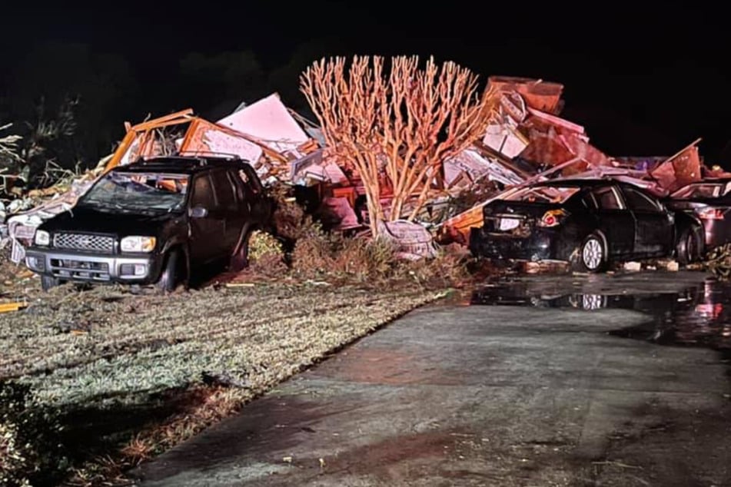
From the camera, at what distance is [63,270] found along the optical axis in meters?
11.6

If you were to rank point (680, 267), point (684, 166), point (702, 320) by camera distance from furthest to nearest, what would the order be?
point (684, 166) > point (680, 267) > point (702, 320)

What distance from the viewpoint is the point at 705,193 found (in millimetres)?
18672

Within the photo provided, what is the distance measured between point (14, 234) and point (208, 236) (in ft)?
13.1

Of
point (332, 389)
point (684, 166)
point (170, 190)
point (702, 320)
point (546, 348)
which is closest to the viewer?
point (332, 389)

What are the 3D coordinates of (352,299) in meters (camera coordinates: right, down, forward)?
(-0.16, 0.70, 11.43)

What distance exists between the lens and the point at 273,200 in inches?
627

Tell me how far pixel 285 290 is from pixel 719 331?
18.5 feet

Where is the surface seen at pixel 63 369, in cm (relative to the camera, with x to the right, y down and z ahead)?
(-245, 102, 745)

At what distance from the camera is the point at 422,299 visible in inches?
451

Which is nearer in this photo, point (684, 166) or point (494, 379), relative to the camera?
point (494, 379)

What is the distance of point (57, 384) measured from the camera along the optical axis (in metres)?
6.86

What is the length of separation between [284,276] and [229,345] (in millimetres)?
5277

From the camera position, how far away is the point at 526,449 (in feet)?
17.6

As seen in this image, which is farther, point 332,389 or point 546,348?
point 546,348

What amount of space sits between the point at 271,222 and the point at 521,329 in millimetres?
6957

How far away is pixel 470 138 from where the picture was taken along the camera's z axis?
644 inches

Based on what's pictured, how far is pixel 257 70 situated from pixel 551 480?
32.6 metres

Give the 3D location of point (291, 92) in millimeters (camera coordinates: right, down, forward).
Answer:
(-2634, -5392, 32719)

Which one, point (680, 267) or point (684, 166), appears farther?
point (684, 166)

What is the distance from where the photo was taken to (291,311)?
10.5 m

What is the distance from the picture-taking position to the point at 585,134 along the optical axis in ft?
72.9

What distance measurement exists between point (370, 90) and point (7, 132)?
11.5 m
